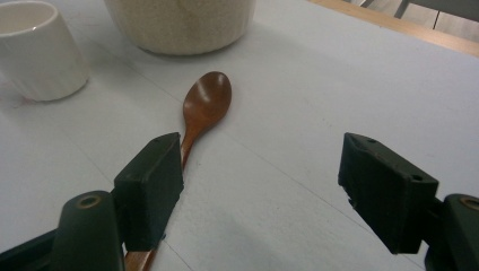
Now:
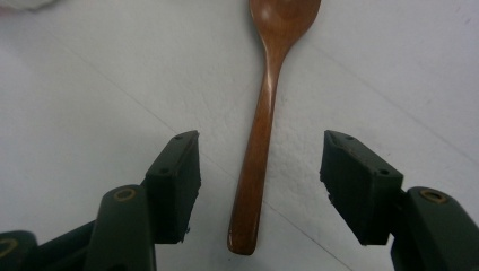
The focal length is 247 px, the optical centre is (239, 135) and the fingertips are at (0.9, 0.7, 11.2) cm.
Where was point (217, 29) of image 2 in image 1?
[161, 120]
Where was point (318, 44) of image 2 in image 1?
[227, 132]
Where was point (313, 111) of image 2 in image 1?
[219, 172]
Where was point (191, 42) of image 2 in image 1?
[141, 125]
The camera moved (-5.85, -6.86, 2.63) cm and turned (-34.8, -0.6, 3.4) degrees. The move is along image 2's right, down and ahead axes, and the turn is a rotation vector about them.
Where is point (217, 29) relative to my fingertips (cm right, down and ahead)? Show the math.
Match in image 1: (161, 120)
Lens distortion: small
Corrected for the turn = (161, 120) rotated by (34.8, 0.6, -3.4) degrees = (138, -53)
Parallax in y = -53 - 29 = -82 px
Pixels from centre = -53 - 135 = -188 px
Depth = (focal length * move down - pixels from centre * move ahead) / parallax = (247 * (-6.86) - (-188) * 2.63) / (-82) = (-1694.42 - (-494.44)) / (-82) = -1199.98 / (-82) = 14.6 cm
Right of the camera = (x - centre x) * depth / focal length = (217 - 239) * 14.6 / 247 = -1.3 cm
Down from the camera = (y - centre y) * depth / focal length = (29 - 135) * 14.6 / 247 = -6.3 cm
Offset = (right, down, depth) - fingertips = (-1.3, -6.3, 14.6) - (0.9, 0.7, 11.2) = (-2.2, -7.0, 3.4) cm
Between the fingers? no
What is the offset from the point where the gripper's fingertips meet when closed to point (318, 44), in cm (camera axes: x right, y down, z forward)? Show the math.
Match in image 1: (227, 132)
Lens distortion: small
Corrected for the turn = (227, 132) rotated by (34.8, 0.6, -3.4) degrees = (222, -40)
Parallax in x = 222 - 318 = -96 px
Pixels from centre = 222 - 239 = -17 px
Depth = (focal length * move right - pixels from centre * move ahead) / parallax = (247 * (-5.85) - (-17) * 2.63) / (-96) = (-1444.95 - (-44.71)) / (-96) = -1400.24 / (-96) = 14.6 cm
Right of the camera = (x - centre x) * depth / focal length = (318 - 239) * 14.6 / 247 = 4.7 cm
Down from the camera = (y - centre y) * depth / focal length = (44 - 135) * 14.6 / 247 = -5.4 cm
Offset = (right, down, depth) - fingertips = (4.7, -5.4, 14.6) - (0.9, 0.7, 11.2) = (3.8, -6.1, 3.4) cm
Between the fingers? no
